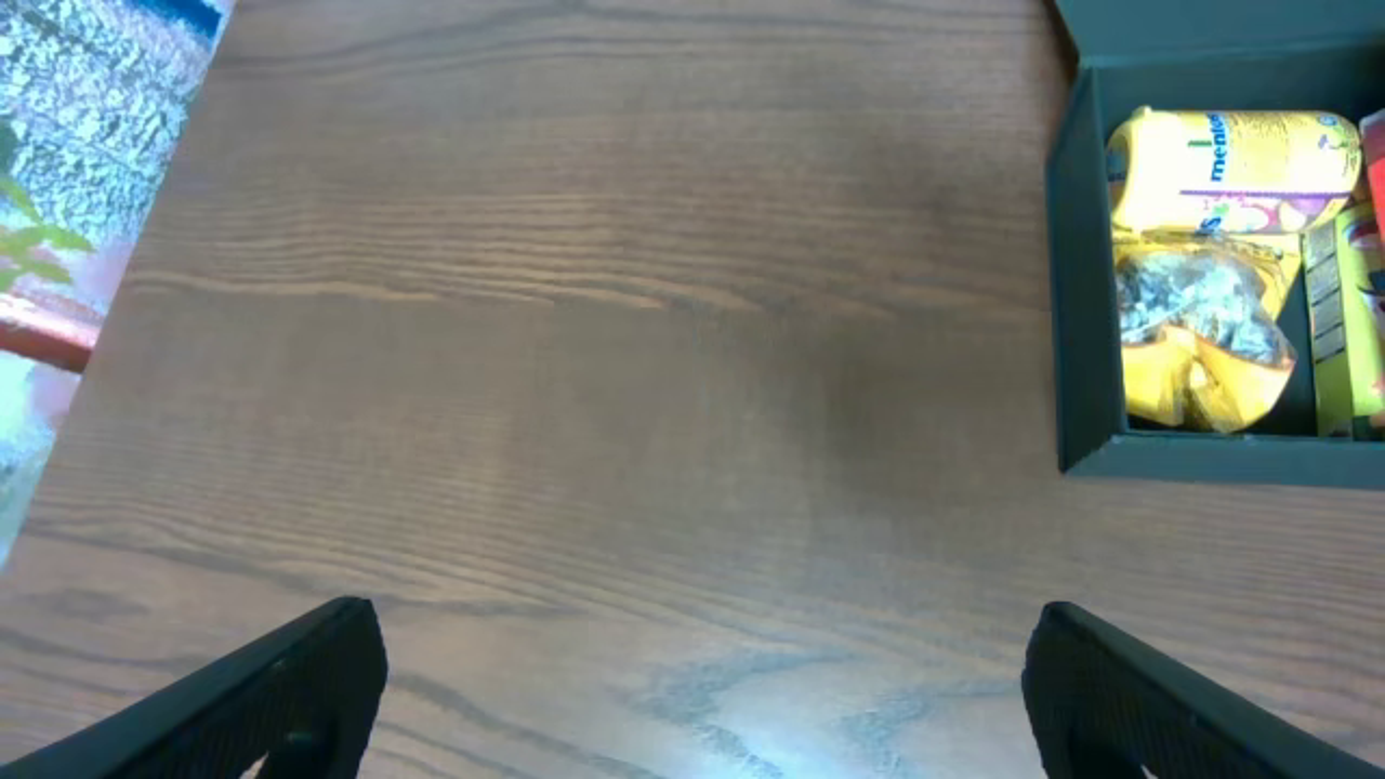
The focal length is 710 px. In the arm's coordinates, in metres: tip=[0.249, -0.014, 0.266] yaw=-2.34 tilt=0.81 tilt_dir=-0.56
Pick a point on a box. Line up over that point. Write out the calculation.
Box: pixel (1251, 55)
Spot straight below the gripper: (810, 635)
Gap right in the image: about 0.212 m
Gap up in the image: about 0.247 m
Image right, in the arm's axes = (cos(yaw), sin(yaw)) = (cos(-2.34), sin(-2.34)) = (-0.696, -0.718)
Image up, in the arm's axes = (-sin(yaw), cos(yaw)) = (0.718, -0.696)
Move = gap right * image right + gap up * image up = 0.212 * (-0.696, -0.718) + 0.247 * (0.718, -0.696) = (0.030, -0.324) m
Goal = tip + move = (0.249, -0.014) + (0.030, -0.324) = (0.279, -0.338) m
Length of the move = sqrt(0.030^2 + (-0.324)^2) = 0.325 m
Lined up before moving (within 0.02 m)? 0.325 >= 0.02, so no
